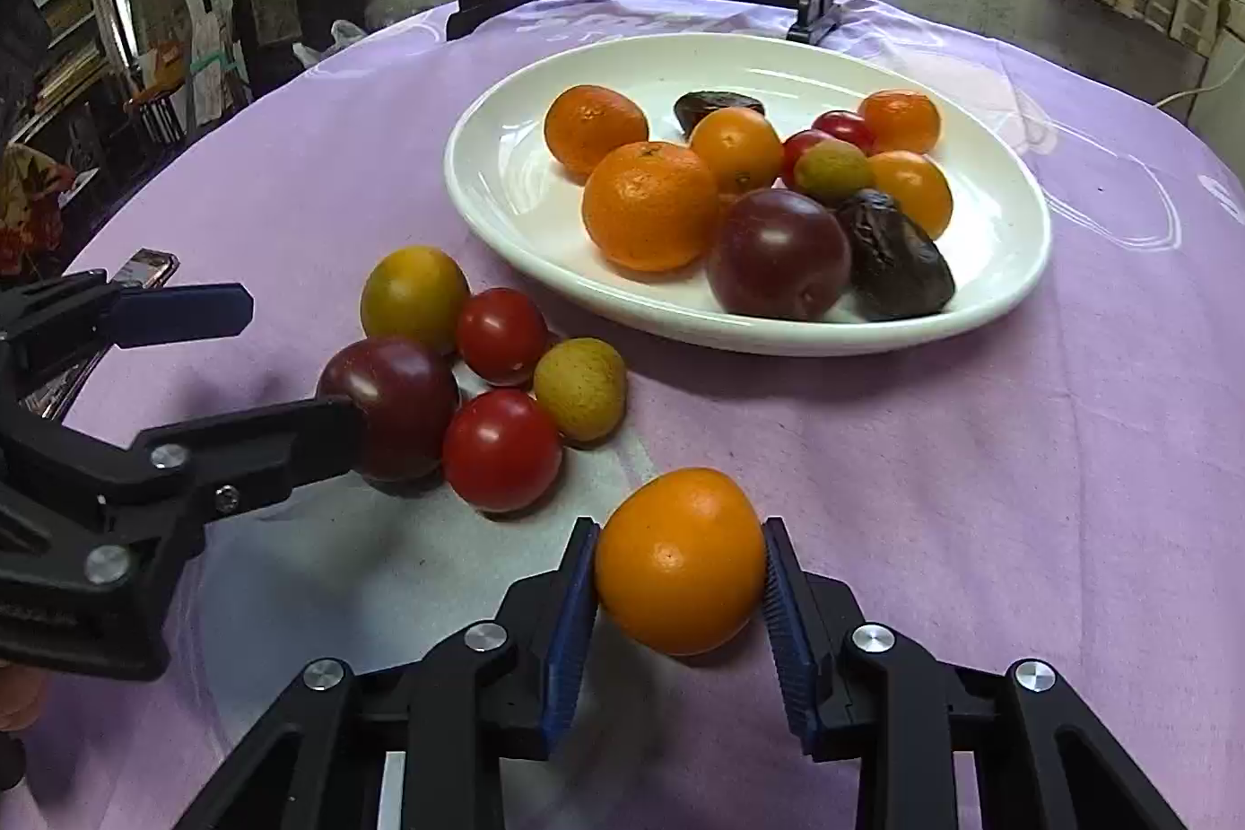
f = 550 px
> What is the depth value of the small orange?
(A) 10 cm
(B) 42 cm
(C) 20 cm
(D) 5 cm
A
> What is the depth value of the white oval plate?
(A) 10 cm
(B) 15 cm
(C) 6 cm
B
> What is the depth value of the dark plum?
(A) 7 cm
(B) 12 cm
B
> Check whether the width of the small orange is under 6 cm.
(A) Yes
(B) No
A
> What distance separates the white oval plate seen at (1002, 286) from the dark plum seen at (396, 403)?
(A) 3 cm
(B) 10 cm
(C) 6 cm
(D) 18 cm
D
